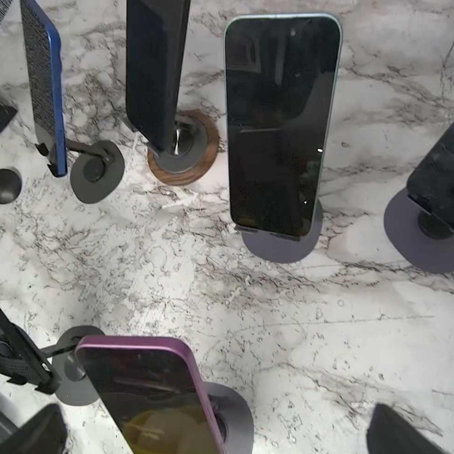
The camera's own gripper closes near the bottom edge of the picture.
Ignoring sideways offset, the pink-cased phone @ column 125, row 344 is ahead of the fingertips along the tool axis by 8 cm.
Ignoring sideways offset, the purple-edged phone @ column 143, row 375 is ahead of the fingertips along the tool axis by 8 cm.
The lateral shift required before the jaws line up with the pink-cased phone @ column 125, row 344 is 6 cm to the left.
From the hand's current position, the purple-edged phone @ column 143, row 375 is to the left.
